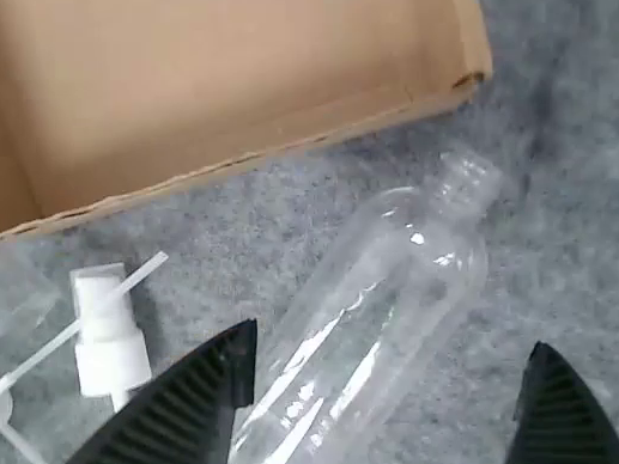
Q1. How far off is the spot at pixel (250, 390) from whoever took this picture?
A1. around 12.1 cm

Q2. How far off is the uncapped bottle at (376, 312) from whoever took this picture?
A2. around 17.7 cm

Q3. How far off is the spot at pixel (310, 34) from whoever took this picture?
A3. around 17.6 cm

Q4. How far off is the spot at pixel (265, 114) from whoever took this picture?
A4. around 18.2 cm

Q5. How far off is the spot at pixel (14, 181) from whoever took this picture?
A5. around 19.9 cm

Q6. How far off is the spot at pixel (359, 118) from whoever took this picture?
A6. around 17.4 cm

